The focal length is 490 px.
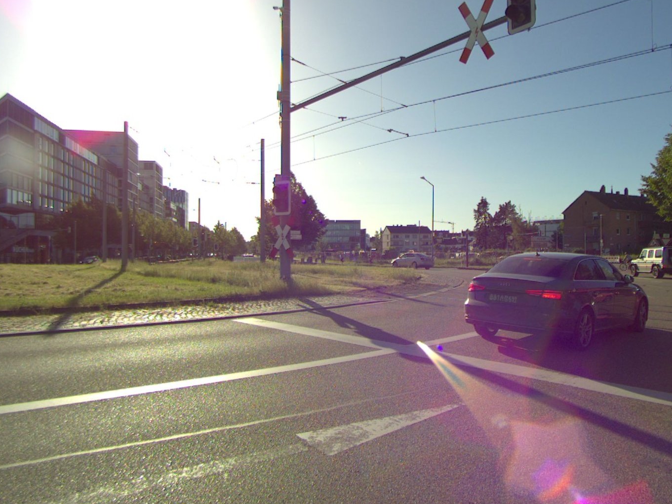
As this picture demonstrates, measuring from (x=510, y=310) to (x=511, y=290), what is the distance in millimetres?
281

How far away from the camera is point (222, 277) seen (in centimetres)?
1694

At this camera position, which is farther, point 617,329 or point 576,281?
point 617,329

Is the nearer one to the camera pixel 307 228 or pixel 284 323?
pixel 284 323

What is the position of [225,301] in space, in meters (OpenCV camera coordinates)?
(-2.54, 1.10, 11.22)

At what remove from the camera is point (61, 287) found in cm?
1315

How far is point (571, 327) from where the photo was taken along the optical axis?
7.06 meters

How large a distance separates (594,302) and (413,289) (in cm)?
837

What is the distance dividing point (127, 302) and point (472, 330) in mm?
7463

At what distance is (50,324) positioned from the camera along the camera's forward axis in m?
8.49

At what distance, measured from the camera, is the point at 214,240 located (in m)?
74.7

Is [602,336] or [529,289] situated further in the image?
[602,336]

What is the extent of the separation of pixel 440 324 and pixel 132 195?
205 ft

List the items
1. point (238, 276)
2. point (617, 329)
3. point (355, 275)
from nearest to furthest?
point (617, 329), point (238, 276), point (355, 275)

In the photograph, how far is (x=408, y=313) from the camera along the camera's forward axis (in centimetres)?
1040

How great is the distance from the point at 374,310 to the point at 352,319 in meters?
1.35

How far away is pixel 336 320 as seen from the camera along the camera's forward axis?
9463 mm

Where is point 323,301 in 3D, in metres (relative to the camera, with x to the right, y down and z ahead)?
(-0.31, 1.17, 11.83)

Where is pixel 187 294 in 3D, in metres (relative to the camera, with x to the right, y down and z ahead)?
(-3.60, 0.98, 11.84)

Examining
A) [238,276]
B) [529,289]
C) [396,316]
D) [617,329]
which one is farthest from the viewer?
[238,276]

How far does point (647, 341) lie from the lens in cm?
760

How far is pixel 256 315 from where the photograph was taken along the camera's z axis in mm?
10054

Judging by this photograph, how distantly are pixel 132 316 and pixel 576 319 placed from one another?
303 inches
